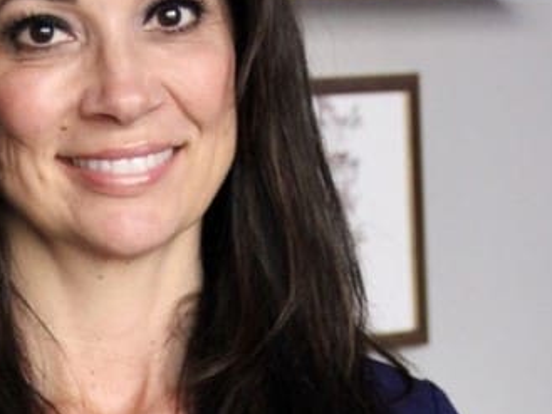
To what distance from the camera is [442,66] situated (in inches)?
99.4

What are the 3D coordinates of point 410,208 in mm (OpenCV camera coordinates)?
(191, 2, 2512)

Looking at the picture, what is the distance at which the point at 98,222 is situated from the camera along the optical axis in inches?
46.2

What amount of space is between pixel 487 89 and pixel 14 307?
1445 millimetres

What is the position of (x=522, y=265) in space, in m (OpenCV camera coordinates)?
(0.37, 0.09, 2.62)

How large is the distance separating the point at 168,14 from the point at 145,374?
27 centimetres

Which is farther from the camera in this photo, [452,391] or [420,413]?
[452,391]

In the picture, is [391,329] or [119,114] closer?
[119,114]

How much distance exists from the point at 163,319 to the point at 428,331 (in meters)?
1.30

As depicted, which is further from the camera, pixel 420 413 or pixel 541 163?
pixel 541 163

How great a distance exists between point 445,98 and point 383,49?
13 cm

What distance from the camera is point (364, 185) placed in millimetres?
2480

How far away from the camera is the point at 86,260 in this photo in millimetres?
1217

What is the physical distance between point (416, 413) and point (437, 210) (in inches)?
49.9

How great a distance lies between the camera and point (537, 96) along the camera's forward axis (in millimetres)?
2618

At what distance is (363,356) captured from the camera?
1.31 m

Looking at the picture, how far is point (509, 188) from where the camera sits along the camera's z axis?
8.54ft

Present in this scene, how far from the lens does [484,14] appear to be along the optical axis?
2559mm

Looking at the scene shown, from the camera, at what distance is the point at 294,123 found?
129 centimetres

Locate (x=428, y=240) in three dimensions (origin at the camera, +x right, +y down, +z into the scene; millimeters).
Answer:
(220, 48, 2545)

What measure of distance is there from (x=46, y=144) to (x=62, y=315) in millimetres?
138
